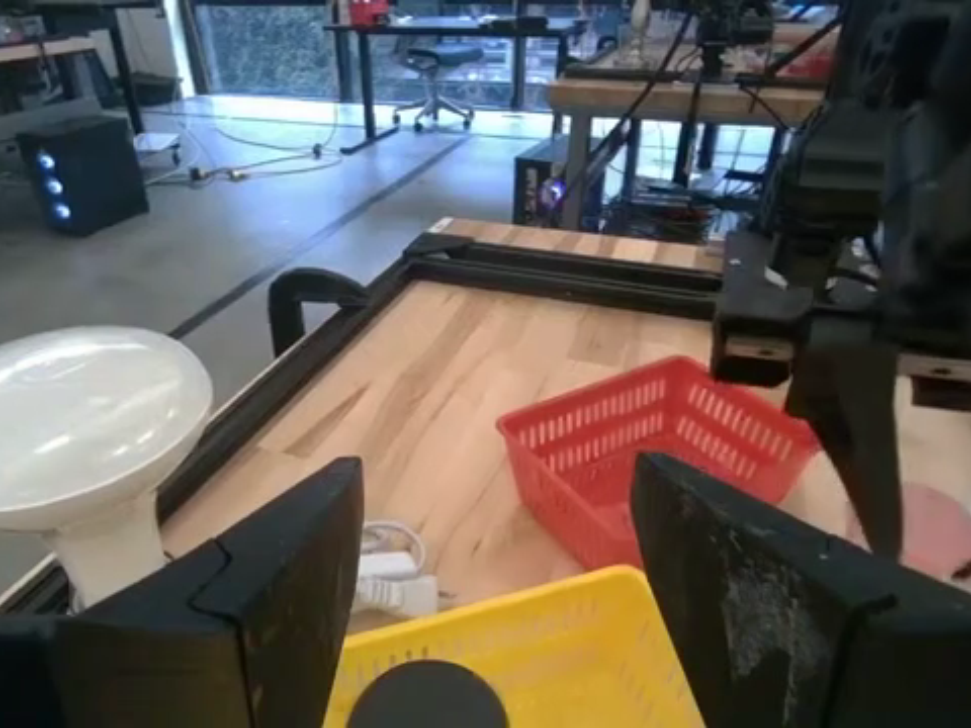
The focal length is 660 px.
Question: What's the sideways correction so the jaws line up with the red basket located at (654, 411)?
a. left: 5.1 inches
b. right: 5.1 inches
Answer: b

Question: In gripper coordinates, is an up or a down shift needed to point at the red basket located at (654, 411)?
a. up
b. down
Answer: b

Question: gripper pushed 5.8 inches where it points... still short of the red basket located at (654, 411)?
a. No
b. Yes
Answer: b

